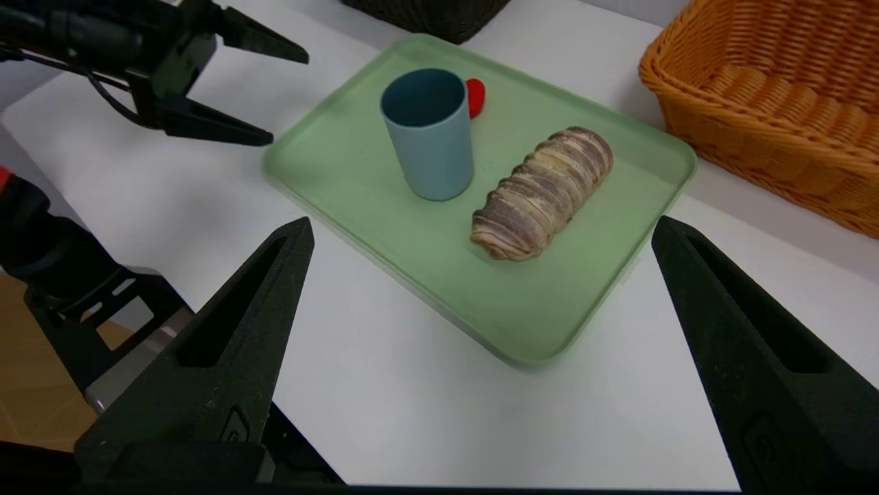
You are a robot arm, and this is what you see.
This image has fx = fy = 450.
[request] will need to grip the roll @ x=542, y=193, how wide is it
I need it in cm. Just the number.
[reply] 6.7
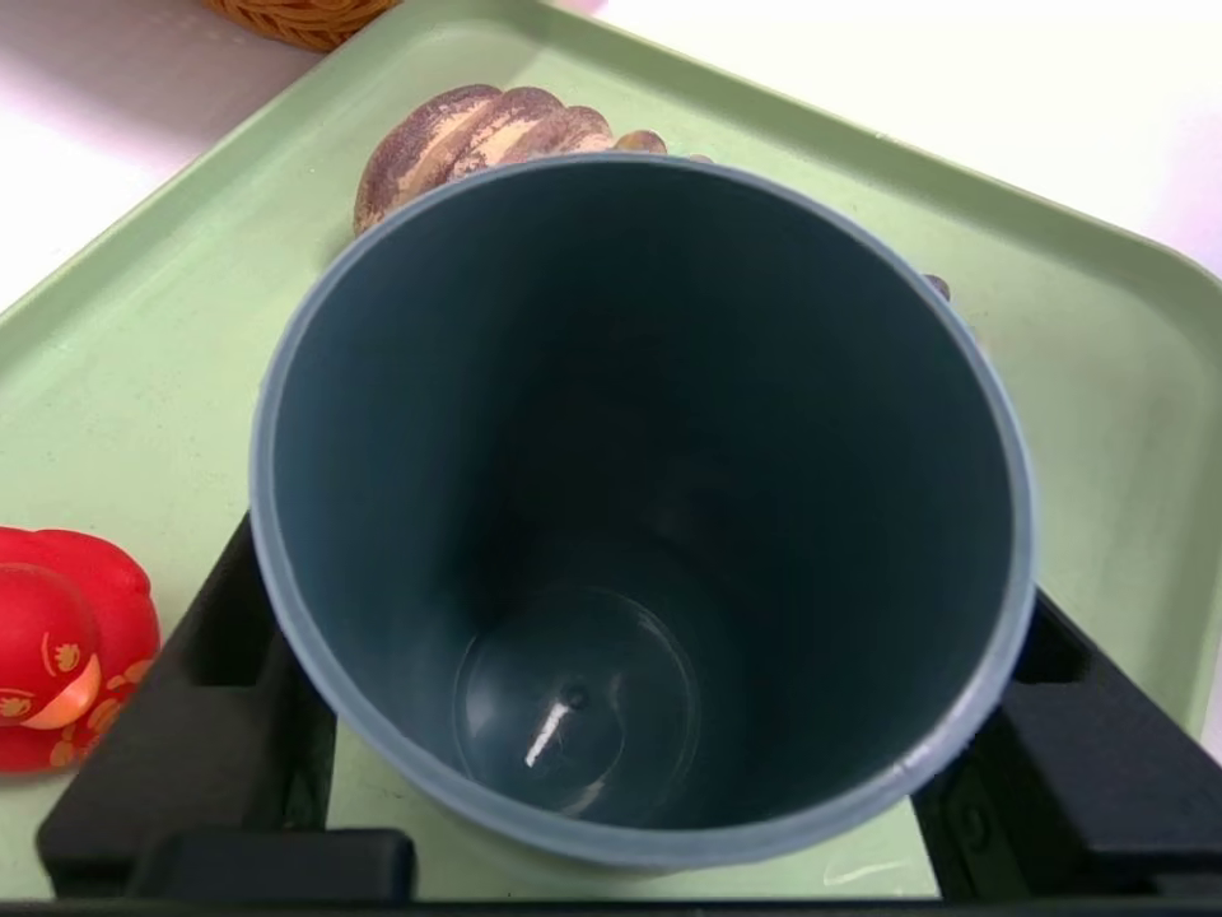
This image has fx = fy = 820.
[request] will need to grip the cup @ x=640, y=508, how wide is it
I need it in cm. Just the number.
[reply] 6.9
